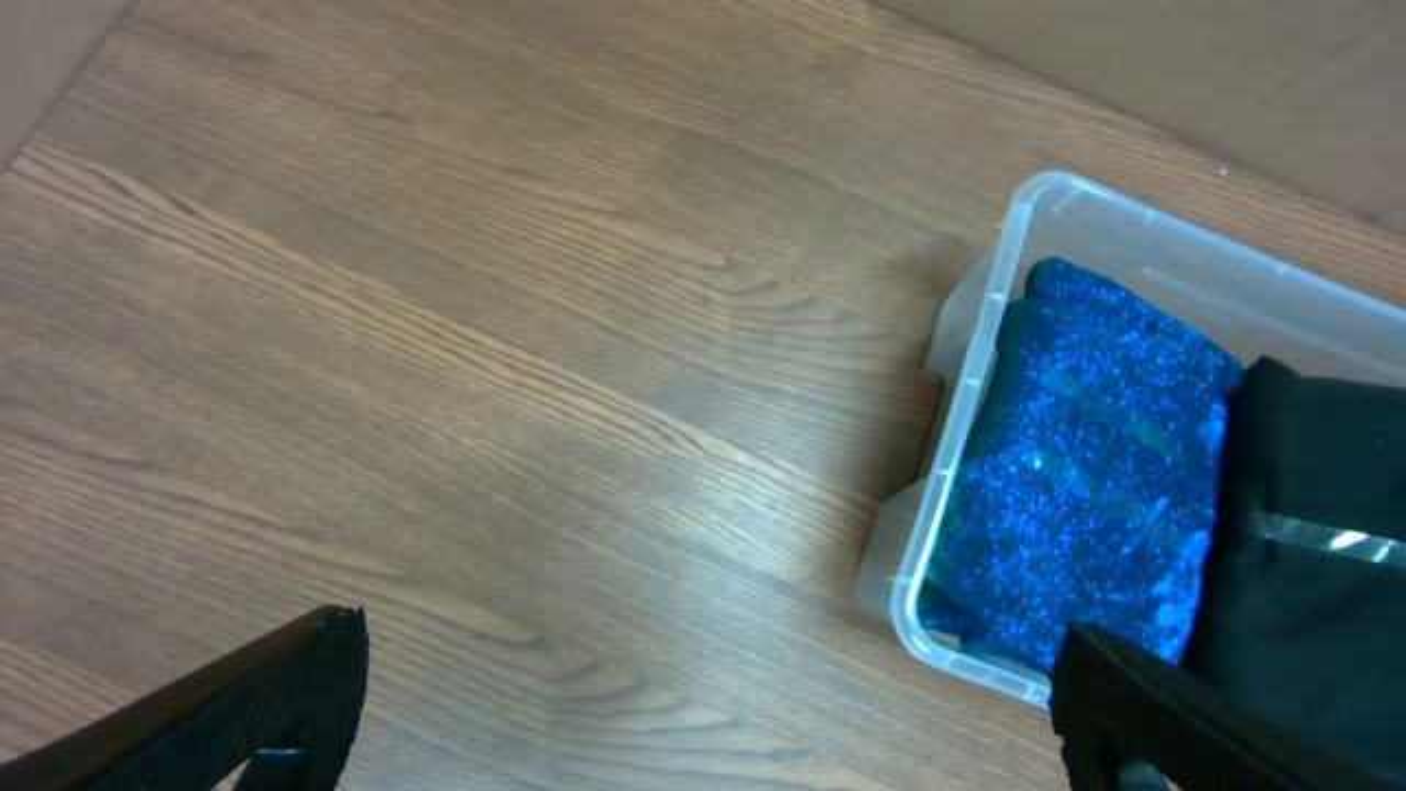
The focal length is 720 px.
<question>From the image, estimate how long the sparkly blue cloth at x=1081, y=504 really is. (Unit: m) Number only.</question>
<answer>0.210</answer>
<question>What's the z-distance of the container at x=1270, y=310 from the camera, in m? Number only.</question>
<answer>0.422</answer>
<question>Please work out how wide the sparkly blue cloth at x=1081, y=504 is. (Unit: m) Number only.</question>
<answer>0.134</answer>
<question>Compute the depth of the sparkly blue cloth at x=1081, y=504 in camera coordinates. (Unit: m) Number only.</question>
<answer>0.365</answer>
